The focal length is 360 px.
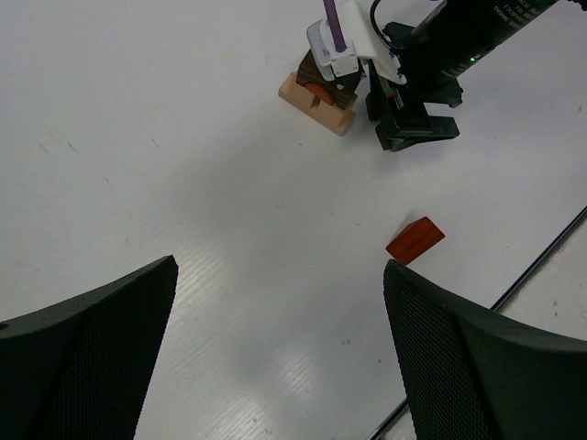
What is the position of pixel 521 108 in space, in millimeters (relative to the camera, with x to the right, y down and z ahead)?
(297, -147, 460)

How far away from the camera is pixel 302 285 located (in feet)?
1.26

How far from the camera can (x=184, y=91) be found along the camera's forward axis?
0.41 metres

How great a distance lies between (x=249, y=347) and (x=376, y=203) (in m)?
0.21

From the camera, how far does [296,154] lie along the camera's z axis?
16.22 inches

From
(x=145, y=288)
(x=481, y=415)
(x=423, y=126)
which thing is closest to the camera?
(x=481, y=415)

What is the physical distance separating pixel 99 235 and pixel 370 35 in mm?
318

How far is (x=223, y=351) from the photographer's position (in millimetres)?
361

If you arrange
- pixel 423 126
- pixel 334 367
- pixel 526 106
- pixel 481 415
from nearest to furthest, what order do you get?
pixel 481 415
pixel 423 126
pixel 334 367
pixel 526 106

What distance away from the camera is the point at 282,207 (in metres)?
0.40

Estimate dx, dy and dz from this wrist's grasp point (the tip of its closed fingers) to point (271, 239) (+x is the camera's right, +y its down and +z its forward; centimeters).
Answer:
(-1.6, 0.1, 24.0)

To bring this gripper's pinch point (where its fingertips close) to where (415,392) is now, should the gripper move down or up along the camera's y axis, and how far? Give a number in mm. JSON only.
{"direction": "down", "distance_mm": 34}

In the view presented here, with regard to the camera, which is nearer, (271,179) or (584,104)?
(271,179)

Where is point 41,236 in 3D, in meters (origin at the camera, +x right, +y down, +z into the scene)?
(-0.256, 0.015, 0.363)

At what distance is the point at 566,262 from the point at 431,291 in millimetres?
422

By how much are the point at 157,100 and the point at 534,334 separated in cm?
42.1

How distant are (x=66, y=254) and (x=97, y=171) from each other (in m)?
0.09

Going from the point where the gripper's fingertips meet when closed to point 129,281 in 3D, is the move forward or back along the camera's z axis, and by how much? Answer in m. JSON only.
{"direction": "back", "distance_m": 0.037}

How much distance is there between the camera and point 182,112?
1.333 ft

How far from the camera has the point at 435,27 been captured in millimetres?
284

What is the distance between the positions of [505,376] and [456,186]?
40.3cm

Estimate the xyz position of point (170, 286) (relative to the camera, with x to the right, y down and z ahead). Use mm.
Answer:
(-48, 25, 142)

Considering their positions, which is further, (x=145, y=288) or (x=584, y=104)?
(x=584, y=104)

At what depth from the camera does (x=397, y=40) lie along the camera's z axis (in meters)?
0.31

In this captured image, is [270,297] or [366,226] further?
[366,226]

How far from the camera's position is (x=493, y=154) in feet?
1.45

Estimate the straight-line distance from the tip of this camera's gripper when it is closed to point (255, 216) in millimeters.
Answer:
247
